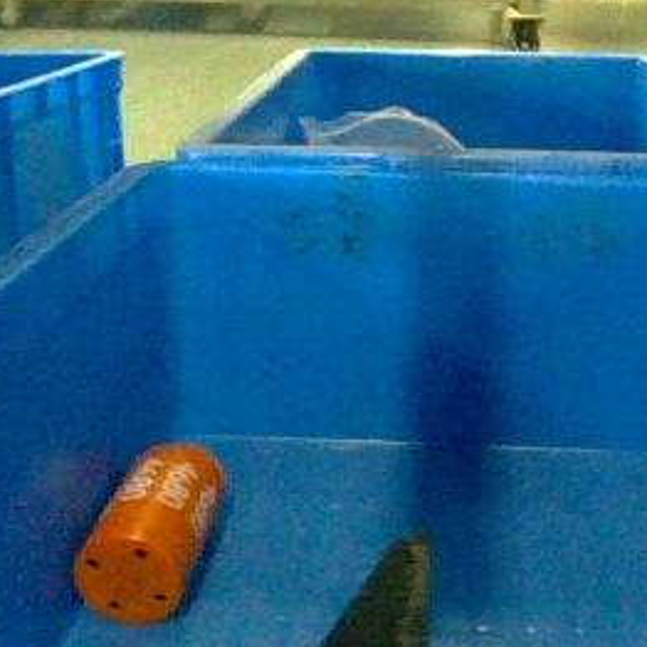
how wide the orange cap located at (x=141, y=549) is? Just about 4.3 cm.
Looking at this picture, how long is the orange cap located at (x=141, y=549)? 8.4 cm.
